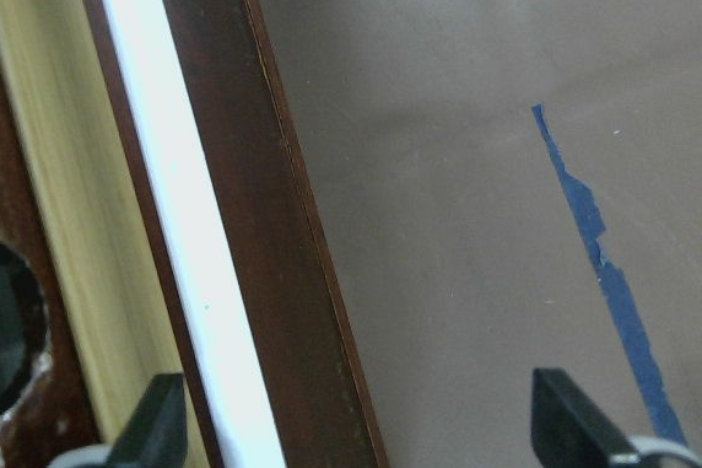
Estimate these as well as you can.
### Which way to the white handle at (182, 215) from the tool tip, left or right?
left

